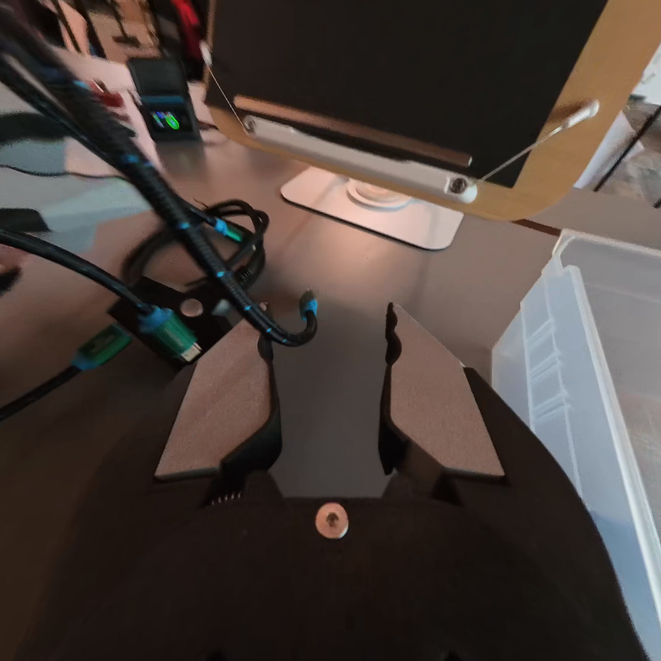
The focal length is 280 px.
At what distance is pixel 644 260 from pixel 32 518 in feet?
1.17

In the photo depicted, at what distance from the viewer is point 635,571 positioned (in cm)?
7.0

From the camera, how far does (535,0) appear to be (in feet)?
0.57

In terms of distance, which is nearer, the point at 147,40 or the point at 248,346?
the point at 248,346

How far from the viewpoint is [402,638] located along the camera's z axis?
0.124ft

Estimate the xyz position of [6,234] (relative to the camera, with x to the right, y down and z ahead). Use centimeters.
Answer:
(-13.7, -4.1, 11.7)

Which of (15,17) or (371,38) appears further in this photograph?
(371,38)

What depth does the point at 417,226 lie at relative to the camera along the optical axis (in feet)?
1.09

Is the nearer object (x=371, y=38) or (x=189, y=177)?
(x=371, y=38)

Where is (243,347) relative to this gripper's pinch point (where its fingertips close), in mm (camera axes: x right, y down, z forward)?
(-31, 20, -53)

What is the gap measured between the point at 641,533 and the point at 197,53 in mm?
2916

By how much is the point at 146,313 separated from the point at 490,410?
172 mm

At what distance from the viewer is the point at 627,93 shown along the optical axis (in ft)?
0.58

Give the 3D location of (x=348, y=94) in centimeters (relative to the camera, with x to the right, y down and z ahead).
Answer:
(1.5, -19.0, 22.4)

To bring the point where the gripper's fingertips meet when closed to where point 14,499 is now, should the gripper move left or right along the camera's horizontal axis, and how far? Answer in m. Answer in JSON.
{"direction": "left", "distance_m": 0.170}

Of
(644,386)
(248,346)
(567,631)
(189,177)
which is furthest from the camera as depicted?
(189,177)

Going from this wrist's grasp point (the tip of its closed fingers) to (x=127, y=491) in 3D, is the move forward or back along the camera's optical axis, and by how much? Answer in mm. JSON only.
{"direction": "back", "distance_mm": 96}

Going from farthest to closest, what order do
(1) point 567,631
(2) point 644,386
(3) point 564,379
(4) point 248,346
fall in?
(2) point 644,386
(3) point 564,379
(4) point 248,346
(1) point 567,631

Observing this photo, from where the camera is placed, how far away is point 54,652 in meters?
0.04

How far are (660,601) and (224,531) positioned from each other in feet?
0.32

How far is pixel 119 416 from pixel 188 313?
7.9cm

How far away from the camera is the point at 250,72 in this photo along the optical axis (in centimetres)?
24.6

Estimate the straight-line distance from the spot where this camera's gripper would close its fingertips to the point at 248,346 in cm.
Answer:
6.3

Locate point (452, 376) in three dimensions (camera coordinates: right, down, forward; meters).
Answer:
(0.039, 0.015, 0.088)

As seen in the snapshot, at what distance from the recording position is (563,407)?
11.8cm

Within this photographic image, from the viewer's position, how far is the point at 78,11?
2.82 metres

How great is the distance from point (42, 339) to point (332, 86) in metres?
0.30
